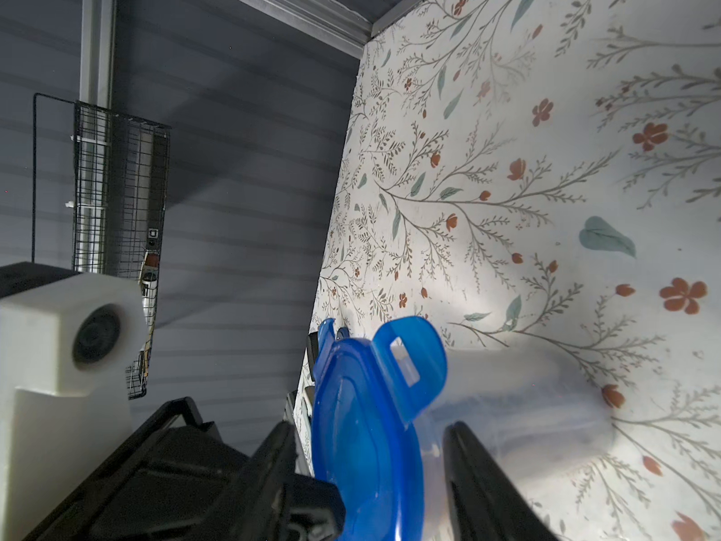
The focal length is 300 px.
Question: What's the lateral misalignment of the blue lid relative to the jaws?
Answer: 1.4 cm to the left

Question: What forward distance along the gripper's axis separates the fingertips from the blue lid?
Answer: approx. 2.8 cm

